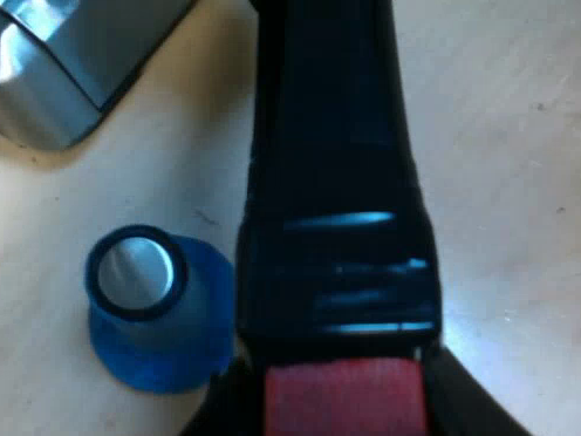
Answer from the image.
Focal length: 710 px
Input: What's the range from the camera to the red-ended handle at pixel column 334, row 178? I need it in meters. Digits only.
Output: 0.094
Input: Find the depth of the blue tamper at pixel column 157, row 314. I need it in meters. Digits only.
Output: 0.172
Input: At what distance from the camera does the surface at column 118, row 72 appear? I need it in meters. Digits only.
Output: 0.247
